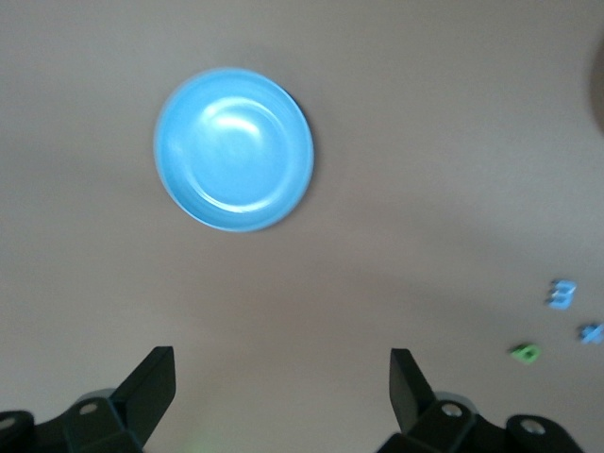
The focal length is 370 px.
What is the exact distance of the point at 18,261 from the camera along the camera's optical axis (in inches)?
21.32

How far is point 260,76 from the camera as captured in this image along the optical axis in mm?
436

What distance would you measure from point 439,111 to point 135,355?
560 millimetres

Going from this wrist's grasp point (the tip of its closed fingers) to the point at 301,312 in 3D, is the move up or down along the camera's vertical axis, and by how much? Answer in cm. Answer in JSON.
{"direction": "down", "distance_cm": 5.7}

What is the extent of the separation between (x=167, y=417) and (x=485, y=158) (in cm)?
61.1

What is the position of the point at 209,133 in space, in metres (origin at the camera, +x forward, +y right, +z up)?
(0.478, -0.126, 0.127)

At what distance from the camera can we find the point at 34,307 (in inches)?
21.92

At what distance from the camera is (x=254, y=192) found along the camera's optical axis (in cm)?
49.1

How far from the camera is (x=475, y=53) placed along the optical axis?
44.0 centimetres

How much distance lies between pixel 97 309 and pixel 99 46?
1.210 ft

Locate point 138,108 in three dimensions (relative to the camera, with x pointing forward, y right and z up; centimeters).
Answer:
(48.1, -22.0, 16.2)

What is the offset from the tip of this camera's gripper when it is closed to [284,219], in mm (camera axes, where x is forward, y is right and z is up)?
(336, -18, 77)

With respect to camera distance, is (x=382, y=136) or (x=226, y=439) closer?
(x=382, y=136)

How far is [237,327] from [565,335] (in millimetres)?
469

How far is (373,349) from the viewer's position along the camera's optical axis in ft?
1.750

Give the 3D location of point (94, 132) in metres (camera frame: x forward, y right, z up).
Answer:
(0.491, -0.285, 0.133)

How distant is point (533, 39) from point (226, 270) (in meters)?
0.488

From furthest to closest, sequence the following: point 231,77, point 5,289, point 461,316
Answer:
point 5,289, point 461,316, point 231,77

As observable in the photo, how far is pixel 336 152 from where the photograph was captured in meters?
0.476

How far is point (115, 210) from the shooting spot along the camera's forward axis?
0.513m

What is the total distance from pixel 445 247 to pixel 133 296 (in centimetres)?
45.4

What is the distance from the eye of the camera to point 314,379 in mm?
551

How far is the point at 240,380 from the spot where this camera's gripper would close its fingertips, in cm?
44.0

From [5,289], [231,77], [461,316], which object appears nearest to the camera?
[231,77]

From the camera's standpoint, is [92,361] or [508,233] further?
[92,361]

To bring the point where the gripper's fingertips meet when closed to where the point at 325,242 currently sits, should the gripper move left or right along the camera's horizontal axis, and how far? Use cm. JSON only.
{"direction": "right", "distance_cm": 3.8}
